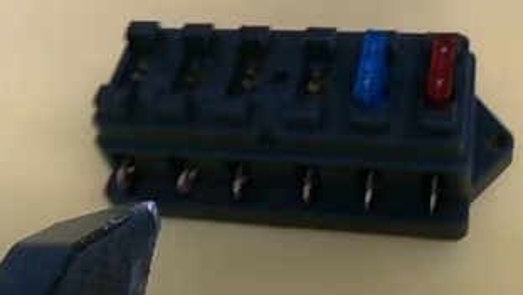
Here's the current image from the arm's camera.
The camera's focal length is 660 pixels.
From the image, the width of the black slotted fuse box @ column 316, row 128 is estimated at 47 millimeters.
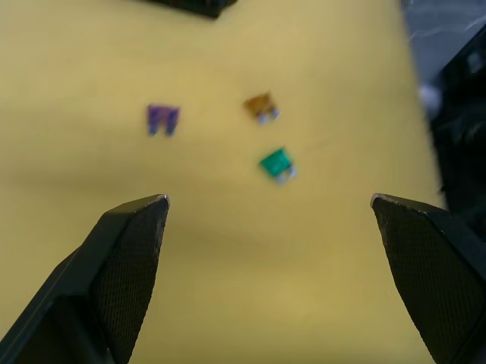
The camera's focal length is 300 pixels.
From the image, the width of the green fuse @ column 279, row 164 is estimated at 16 millimeters.
